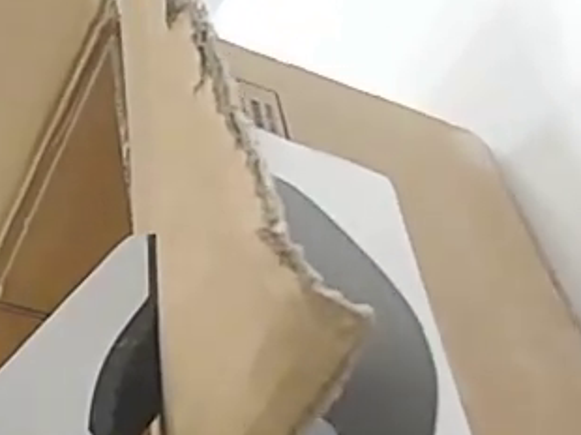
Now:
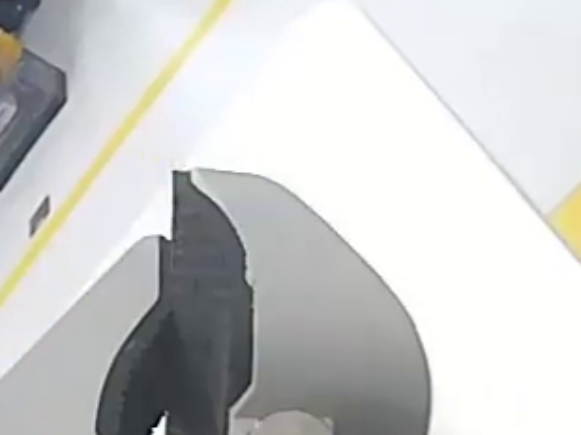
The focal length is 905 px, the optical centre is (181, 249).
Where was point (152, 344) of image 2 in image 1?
on the gripper
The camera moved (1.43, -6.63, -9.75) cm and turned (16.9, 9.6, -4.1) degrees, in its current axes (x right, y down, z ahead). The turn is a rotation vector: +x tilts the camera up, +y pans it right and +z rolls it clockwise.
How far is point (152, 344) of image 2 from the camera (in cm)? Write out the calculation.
Match in image 1: it moves with the camera, so can't triangulate
Estimated depth ≈ 11.0 cm
